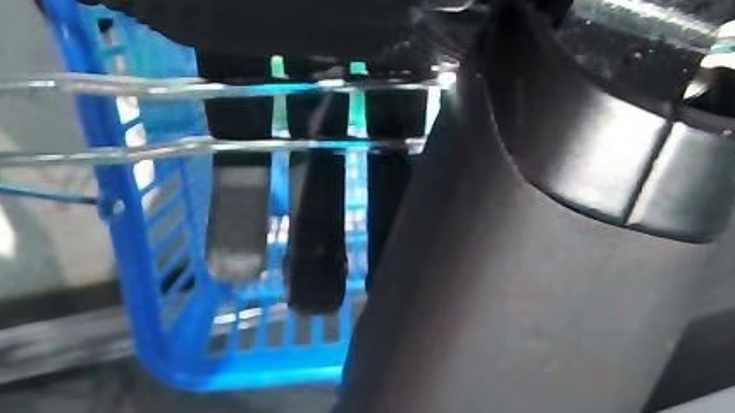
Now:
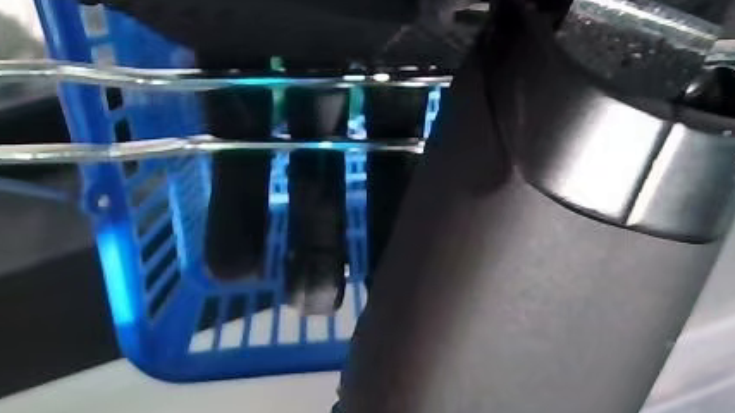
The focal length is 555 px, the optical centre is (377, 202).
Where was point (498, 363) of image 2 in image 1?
moved
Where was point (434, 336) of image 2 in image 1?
on the gripper
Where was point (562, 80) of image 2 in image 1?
on the gripper
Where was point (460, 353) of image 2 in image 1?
moved
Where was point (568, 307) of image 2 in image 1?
moved
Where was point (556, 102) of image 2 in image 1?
on the gripper
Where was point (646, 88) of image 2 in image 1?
on the gripper
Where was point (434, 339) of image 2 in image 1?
on the gripper
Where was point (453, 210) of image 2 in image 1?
on the gripper
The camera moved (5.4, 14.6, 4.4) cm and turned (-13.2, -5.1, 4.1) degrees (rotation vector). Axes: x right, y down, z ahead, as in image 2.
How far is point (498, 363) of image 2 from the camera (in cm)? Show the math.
In image 1: it moved, so can't triangulate
Depth ≈ 7.1 cm
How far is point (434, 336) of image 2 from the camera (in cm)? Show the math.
In image 1: it moves with the camera, so can't triangulate
Depth ≈ 7.4 cm
